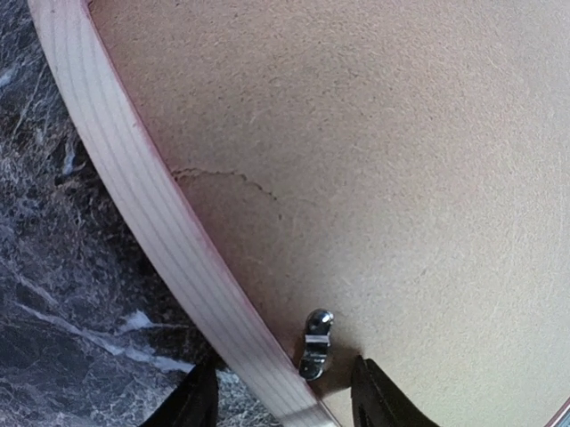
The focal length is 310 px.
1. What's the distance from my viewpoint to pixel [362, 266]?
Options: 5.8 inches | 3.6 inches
3.6 inches
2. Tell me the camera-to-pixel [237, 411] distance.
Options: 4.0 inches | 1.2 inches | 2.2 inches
4.0 inches
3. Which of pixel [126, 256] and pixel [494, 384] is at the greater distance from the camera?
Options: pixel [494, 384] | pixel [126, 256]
pixel [494, 384]
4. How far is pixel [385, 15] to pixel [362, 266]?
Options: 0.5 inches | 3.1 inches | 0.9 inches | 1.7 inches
3.1 inches
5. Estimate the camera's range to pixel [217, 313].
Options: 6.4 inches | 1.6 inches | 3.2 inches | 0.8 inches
3.2 inches
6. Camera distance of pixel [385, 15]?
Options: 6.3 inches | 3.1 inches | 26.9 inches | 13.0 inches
3.1 inches
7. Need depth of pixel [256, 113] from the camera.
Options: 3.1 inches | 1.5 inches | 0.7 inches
3.1 inches
